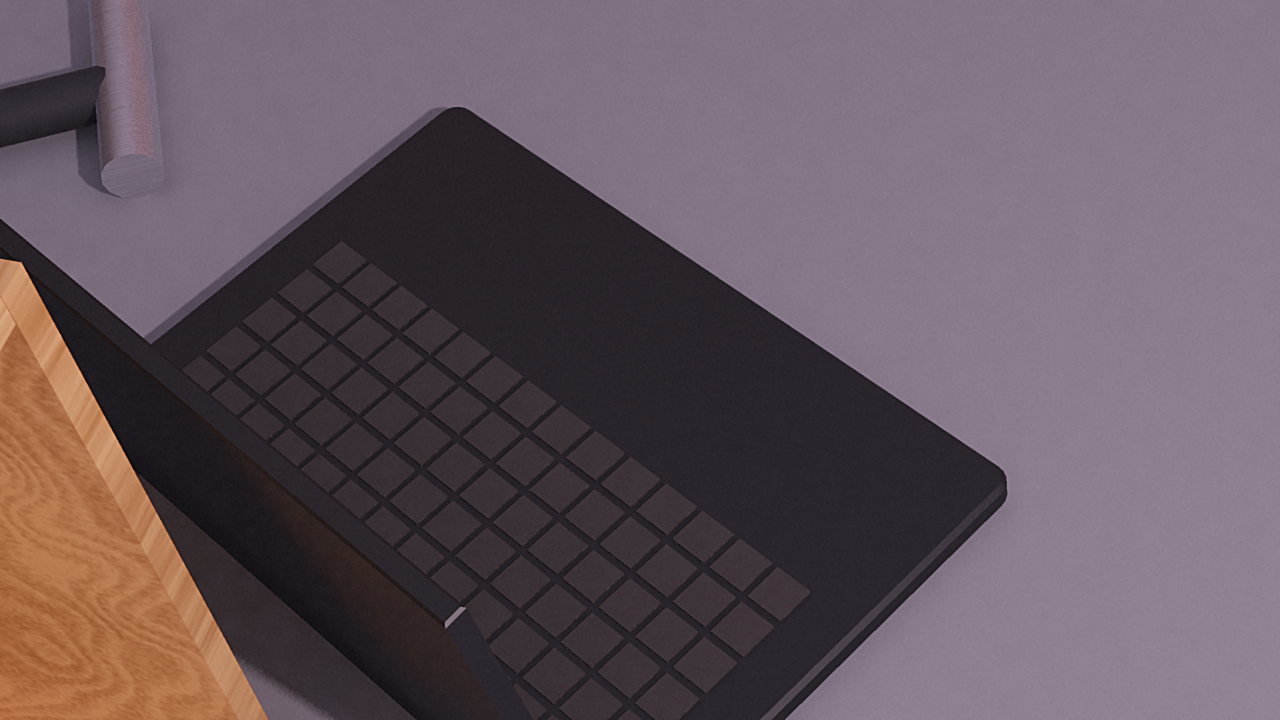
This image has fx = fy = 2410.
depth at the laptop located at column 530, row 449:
35.9 inches.
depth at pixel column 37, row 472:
27.7 inches.
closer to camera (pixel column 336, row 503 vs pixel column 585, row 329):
Pixel column 336, row 503.
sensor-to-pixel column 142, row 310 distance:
39.4 inches.
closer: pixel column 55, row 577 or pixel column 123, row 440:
Pixel column 55, row 577.
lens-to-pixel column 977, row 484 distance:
34.4 inches.
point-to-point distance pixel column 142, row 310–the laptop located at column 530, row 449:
7.7 inches.
